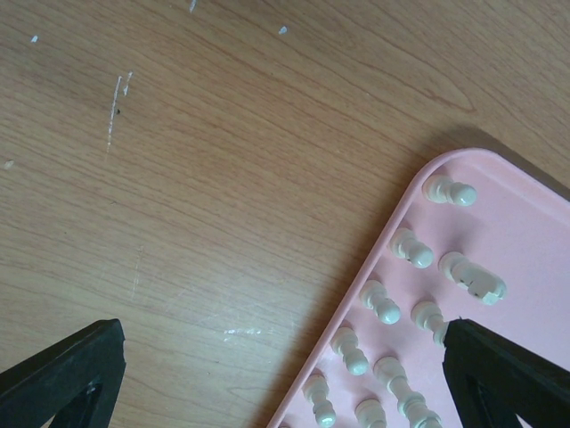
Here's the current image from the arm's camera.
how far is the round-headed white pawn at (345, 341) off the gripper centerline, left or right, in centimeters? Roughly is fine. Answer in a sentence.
The lateral move that lines the hand up with the round-headed white pawn at (345, 341) is 3 centimeters to the right.

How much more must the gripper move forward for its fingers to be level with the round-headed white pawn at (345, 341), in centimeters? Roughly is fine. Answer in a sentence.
Projected onto the approach axis, the distance from the fingertips to the round-headed white pawn at (345, 341) comes to 8 centimeters.

